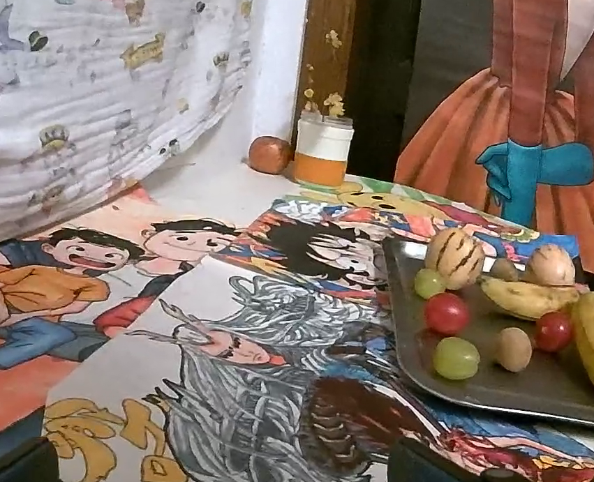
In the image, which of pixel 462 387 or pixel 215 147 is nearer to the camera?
pixel 462 387

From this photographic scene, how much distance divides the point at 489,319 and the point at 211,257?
224 mm

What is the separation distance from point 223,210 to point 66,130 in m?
0.23

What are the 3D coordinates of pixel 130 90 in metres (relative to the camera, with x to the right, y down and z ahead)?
(-0.141, -0.136, 0.426)

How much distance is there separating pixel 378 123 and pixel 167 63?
63.2 cm

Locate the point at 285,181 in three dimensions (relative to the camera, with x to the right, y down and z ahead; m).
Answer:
(-0.016, -0.092, 0.788)

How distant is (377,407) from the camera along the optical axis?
0.23 metres

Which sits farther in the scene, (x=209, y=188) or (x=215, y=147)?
(x=215, y=147)

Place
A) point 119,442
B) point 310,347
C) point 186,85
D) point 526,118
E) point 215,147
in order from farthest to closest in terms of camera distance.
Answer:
point 526,118 → point 215,147 → point 186,85 → point 310,347 → point 119,442

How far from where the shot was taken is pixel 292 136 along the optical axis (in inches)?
33.72

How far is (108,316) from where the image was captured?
282mm

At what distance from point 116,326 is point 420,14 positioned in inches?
36.05

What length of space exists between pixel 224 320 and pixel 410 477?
0.641 ft

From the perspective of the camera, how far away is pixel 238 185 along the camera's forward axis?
686mm

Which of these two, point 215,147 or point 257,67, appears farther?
point 257,67

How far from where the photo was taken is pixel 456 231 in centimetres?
42.6

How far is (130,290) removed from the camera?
0.32 metres

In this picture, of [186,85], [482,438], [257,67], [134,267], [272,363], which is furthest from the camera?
[257,67]

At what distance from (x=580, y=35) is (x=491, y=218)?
1.566ft

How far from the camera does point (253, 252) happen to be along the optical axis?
438 mm

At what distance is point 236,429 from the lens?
20.0 centimetres

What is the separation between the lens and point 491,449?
0.23 metres

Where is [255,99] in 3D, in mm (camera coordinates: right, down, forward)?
(-64, -239, 848)
